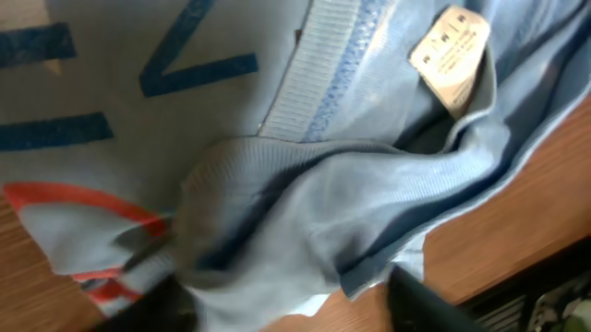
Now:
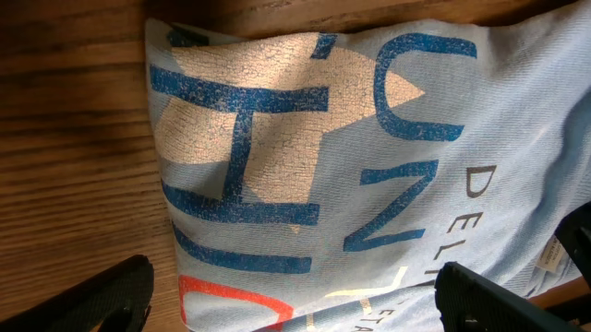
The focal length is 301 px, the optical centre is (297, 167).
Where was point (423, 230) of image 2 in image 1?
[251, 56]
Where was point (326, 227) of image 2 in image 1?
[94, 58]
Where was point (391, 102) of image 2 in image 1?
out of view
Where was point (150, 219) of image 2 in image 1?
out of view
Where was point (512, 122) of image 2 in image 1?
out of view
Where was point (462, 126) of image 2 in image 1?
out of view
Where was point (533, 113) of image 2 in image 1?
out of view
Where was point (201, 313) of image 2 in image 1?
[48, 241]
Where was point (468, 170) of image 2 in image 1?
out of view
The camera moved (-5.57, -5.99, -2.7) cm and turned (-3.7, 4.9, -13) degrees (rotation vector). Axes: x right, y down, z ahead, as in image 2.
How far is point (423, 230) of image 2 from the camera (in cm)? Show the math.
Match in image 1: (251, 56)
Lens distortion: small
Corrected for the turn = (251, 56) rotated by (3.7, -4.9, 13) degrees = (253, 21)
Parallax in y = 21 − 230 = -209 px
Pixels from centre = 21 − 167 = -146 px
Depth = (focal length × move down − pixels from centre × move ahead) ÷ parallax = (301 × (-5.99) − (-146) × (-2.7)) ÷ (-209) = (-1802.99 − 394.2) ÷ (-209) = -2197.19 ÷ (-209) = 10.5 cm
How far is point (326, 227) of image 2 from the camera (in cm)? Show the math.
Match in image 1: (94, 58)
Lens distortion: small
Corrected for the turn = (94, 58) rotated by (3.7, -4.9, 13) degrees = (83, -23)
Parallax in y = -23 − 227 = -250 px
Pixels from centre = -23 − 167 = -190 px
Depth = (focal length × move down − pixels from centre × move ahead) ÷ parallax = (301 × (-5.99) − (-190) × (-2.7)) ÷ (-250) = (-1802.99 − 513) ÷ (-250) = -2315.99 ÷ (-250) = 9.3 cm
